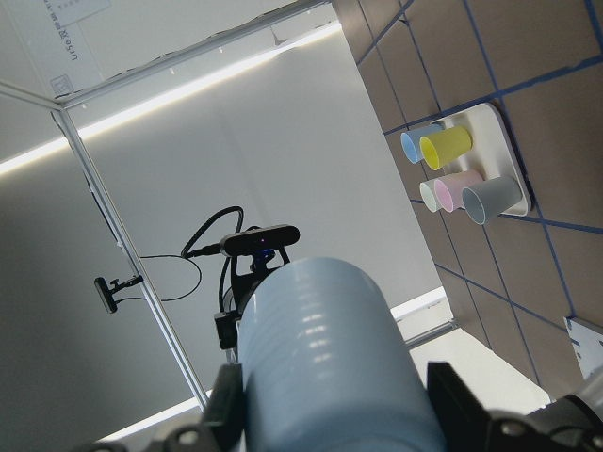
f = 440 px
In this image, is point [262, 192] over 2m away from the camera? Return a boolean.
True

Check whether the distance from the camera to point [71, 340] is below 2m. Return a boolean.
False

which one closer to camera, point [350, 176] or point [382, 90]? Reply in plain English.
It looks like point [382, 90] is nearer.

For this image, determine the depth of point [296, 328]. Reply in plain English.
It's about 0.15m away.

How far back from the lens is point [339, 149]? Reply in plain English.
Somewhere near 2.57m.

